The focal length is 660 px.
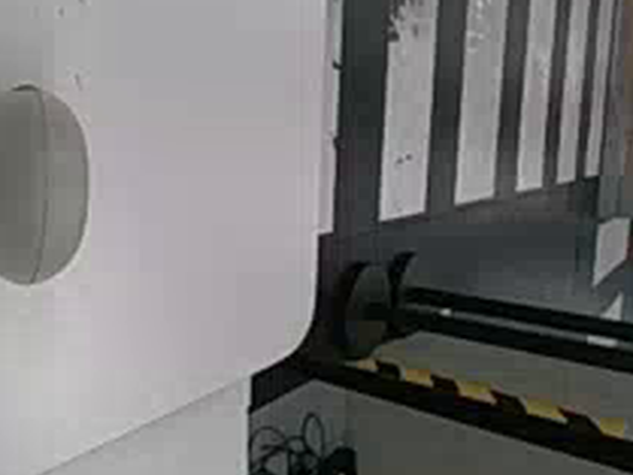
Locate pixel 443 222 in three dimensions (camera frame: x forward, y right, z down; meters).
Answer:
(2.898, 0.518, -0.069)

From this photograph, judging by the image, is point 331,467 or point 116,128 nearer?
point 116,128

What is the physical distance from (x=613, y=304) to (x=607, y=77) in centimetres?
276.9

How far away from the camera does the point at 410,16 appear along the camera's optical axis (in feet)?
7.762

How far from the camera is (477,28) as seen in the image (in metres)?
2.965

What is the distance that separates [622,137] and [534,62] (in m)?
2.650

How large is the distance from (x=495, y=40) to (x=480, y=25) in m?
0.239

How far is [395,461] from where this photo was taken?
2.258 meters

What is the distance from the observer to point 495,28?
10.418ft

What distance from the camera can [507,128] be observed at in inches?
138.52

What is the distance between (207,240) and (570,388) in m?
2.021

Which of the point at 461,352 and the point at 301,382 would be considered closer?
the point at 301,382

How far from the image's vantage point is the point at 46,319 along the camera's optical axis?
0.285 metres

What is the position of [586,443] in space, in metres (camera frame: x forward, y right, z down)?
(1.195, 0.437, 0.339)

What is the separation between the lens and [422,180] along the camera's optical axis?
264.2cm

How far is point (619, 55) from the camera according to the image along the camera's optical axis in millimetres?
5913

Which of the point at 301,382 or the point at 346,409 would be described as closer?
the point at 301,382
